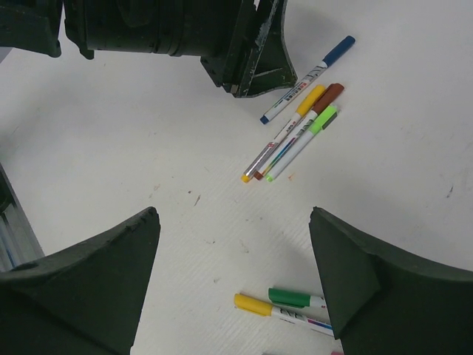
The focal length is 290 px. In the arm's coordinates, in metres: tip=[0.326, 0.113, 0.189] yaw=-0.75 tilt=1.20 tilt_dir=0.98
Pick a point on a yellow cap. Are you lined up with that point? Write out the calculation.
Yellow cap: pixel (247, 303)
Where the gripper would land, going straight down: (295, 240)
Offset right in the picture ≈ -0.052 m
Offset up in the picture ≈ -0.063 m
Picture right, in the arm's axes = (cos(yaw), sin(yaw)) = (cos(-0.75), sin(-0.75)) = (0.732, -0.682)
Picture up, in the arm's axes = (-sin(yaw), cos(yaw)) = (0.682, 0.732)
Move = offset right × picture right + offset up × picture up = -0.052 × (0.732, -0.682) + (-0.063) × (0.682, 0.732) = (-0.081, -0.011) m
Target = tip + move = (0.326, 0.113) + (-0.081, -0.011) = (0.245, 0.102) m
Distance to move = √((-0.081)² + (-0.011)²) = 0.082 m
Lined up (within 0.02 m)? 0.082 ≥ 0.02, so no
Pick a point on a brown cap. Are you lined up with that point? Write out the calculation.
Brown cap: pixel (334, 90)
Where the gripper would land, going straight down: (295, 240)
Offset right in the picture ≈ 0.054 m
Offset up in the picture ≈ 0.161 m
Picture right, in the arm's axes = (cos(yaw), sin(yaw)) = (cos(-0.75), sin(-0.75)) = (0.732, -0.682)
Picture up, in the arm's axes = (-sin(yaw), cos(yaw)) = (0.682, 0.732)
Move = offset right × picture right + offset up × picture up = 0.054 × (0.732, -0.682) + 0.161 × (0.682, 0.732) = (0.149, 0.081) m
Target = tip + move = (0.326, 0.113) + (0.149, 0.081) = (0.475, 0.194) m
Distance to move = √(0.149² + 0.081²) = 0.170 m
Lined up (within 0.02 m)? 0.170 ≥ 0.02, so no
